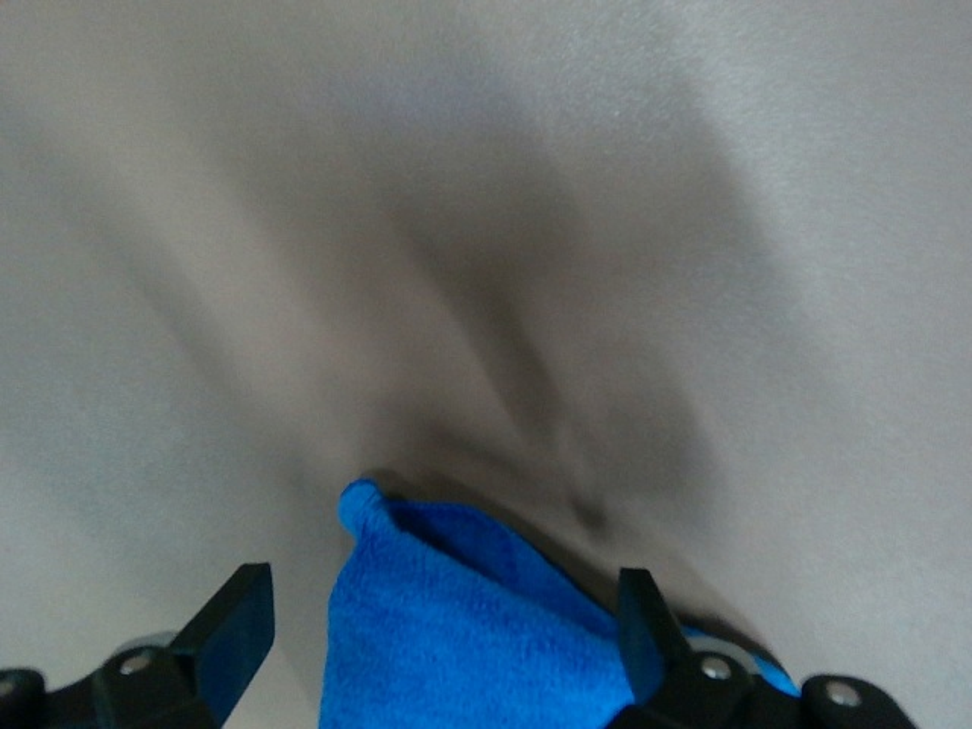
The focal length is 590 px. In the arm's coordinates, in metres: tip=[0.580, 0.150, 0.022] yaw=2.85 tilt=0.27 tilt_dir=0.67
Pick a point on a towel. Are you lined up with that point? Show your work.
Towel: at (456, 638)
Going straight down, the gripper lands at: (451, 580)
Offset right in the image ~ 0.004 m
Offset up in the image ~ -0.012 m
Image right, in the arm's axes = (cos(yaw), sin(yaw)) = (cos(2.85), sin(2.85)) = (-0.958, 0.287)
Image up, in the arm's axes = (-sin(yaw), cos(yaw)) = (-0.287, -0.958)
Move = offset right * image right + offset up * image up = 0.004 * (-0.958, 0.287) + (-0.012) * (-0.287, -0.958) = (0.000, 0.013) m
New position = tip + move = (0.580, 0.150) + (0.000, 0.013) = (0.580, 0.163) m
Distance to move = sqrt(0.000**2 + 0.013**2) = 0.013 m
Lined up (within 0.02 m)? 0.013 < 0.02, so yes
